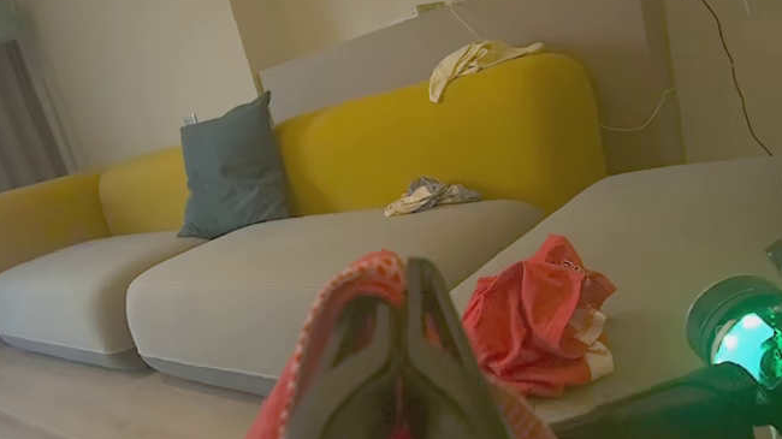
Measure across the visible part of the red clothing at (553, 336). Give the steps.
Real size ≈ 12.6 cm
Endpoints: (510, 266), (582, 384)
Apparent size = √((582 - 510)² + (384 - 266)²) = 138 px
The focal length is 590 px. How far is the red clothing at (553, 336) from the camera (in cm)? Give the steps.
Distance from the camera = focal length · real size / apparent size = 590 · 12.6 / 138 = 53.9 cm
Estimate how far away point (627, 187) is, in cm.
120.6
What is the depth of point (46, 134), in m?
3.325
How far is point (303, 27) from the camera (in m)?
2.503
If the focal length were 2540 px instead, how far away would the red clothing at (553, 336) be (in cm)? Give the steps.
Distance from the camera = focal length · real size / apparent size = 2540 · 12.6 / 138 = 231.9 cm
